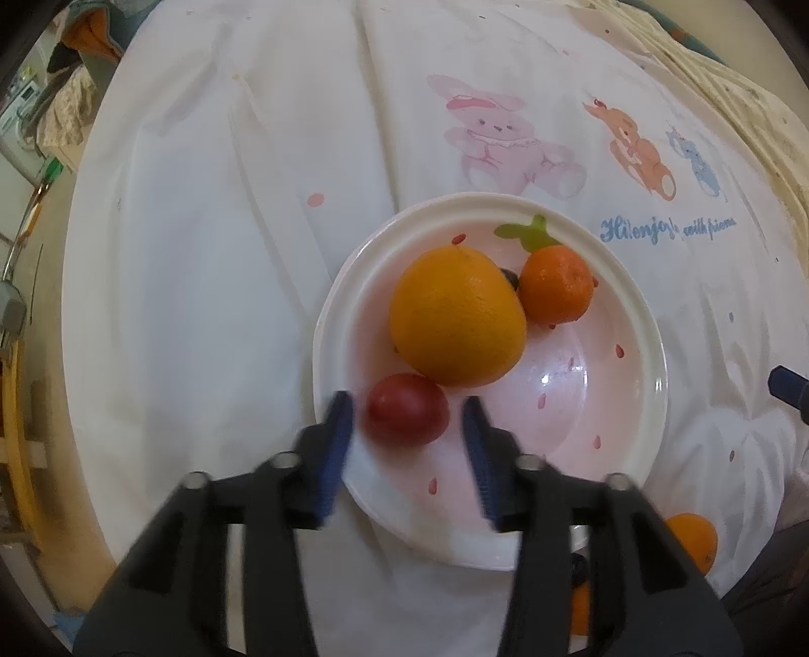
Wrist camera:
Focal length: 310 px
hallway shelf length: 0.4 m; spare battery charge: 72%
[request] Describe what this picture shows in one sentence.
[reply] A two-fingered gripper reaches toward a plate holding a large orange-yellow fruit, a small orange fruit and a dark red fruit, on a white cloth printed with cartoon animals.
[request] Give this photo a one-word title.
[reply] Fruit
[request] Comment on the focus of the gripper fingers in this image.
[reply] Blurry and out of focus
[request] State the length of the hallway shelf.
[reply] 0.4 m
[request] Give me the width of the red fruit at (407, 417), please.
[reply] roughly 0.036 m
